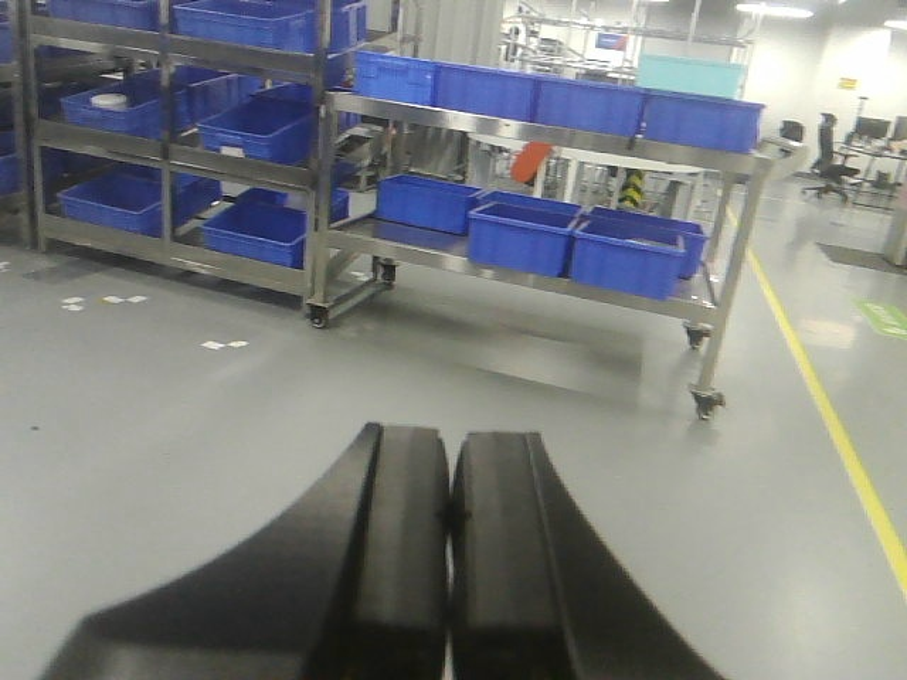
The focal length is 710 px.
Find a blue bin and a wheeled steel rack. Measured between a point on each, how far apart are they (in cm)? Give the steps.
Blue bin: at (515, 237), depth ≈ 223.1 cm
Wheeled steel rack: at (700, 303), depth ≈ 218.2 cm
Difference across the image ≈ 60.1 cm
Depth difference = 223.1 − 218.2 = 4.9 cm
Total distance = √(difference across the image² + depth difference²) = √(60.1² + 4.9²) = 60.3 cm
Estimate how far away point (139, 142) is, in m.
2.68
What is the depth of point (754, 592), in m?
1.56
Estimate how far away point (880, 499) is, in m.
1.97
